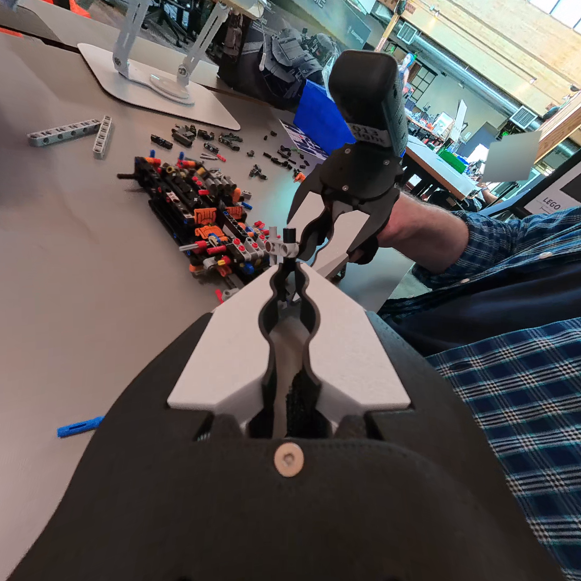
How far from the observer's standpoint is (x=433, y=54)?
499.1 centimetres

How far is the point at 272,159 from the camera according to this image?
466 mm

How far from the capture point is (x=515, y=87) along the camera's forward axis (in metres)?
4.432

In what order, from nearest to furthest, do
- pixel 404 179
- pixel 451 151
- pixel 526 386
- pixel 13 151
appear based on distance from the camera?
1. pixel 526 386
2. pixel 13 151
3. pixel 404 179
4. pixel 451 151

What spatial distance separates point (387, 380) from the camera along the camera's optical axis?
0.069 m

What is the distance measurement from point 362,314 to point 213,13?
58.1 centimetres

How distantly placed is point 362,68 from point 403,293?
34.7 cm

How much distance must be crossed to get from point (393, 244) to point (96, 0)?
4536mm

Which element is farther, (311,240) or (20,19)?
(20,19)

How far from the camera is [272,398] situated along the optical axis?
0.611 feet

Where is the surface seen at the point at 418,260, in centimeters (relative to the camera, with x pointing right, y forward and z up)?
(18.7, 35.8, 4.4)

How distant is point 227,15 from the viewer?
0.399m

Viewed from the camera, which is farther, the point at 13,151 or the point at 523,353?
the point at 13,151

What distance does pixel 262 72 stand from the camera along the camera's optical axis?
62.9 cm

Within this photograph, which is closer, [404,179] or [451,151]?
[404,179]

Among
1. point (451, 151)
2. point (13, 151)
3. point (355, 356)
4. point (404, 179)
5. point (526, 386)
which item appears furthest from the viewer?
point (451, 151)

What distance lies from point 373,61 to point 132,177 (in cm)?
23.4

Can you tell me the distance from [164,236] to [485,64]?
23.285ft

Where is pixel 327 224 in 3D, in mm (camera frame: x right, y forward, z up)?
(39, 260, 71)

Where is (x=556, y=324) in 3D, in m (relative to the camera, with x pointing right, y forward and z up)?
(0.201, 0.184, -0.025)

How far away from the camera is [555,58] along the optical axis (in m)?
4.020

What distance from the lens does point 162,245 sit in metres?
0.230

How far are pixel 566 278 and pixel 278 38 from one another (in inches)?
29.65
